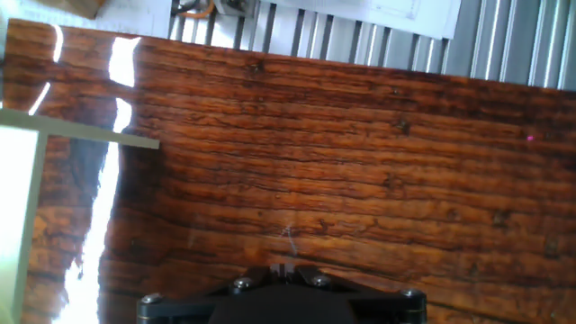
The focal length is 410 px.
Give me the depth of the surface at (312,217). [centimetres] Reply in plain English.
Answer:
Its depth is about 55 centimeters.
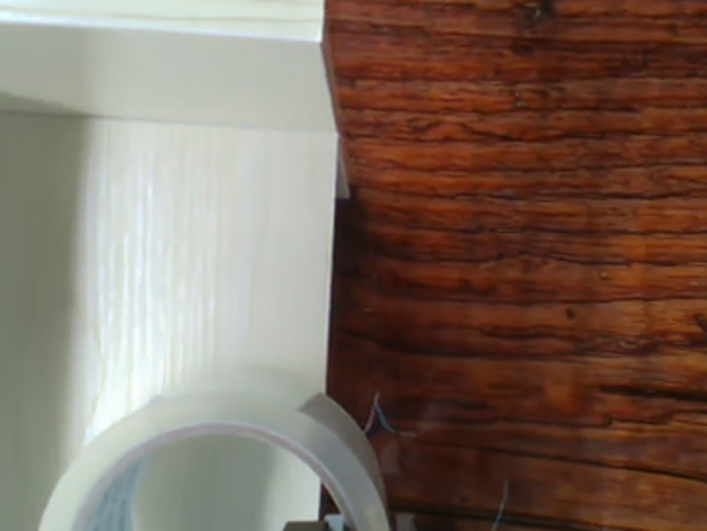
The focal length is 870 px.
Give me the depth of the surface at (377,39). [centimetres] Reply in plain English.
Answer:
Its depth is about 58 centimeters.
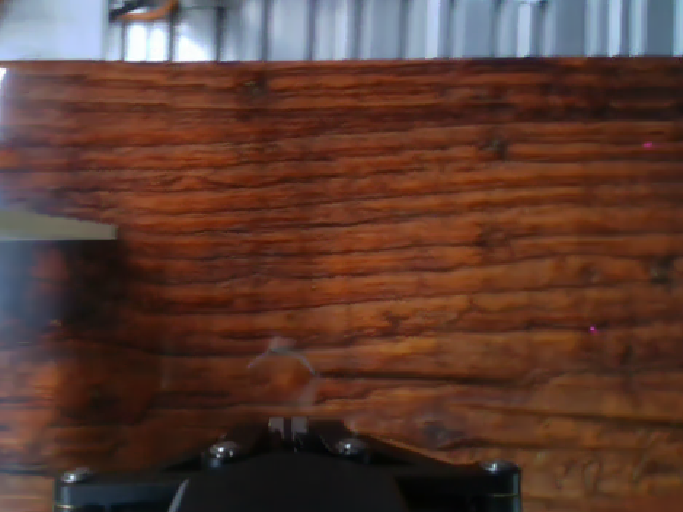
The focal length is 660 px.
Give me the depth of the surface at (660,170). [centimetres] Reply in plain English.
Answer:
Its depth is about 59 centimeters.
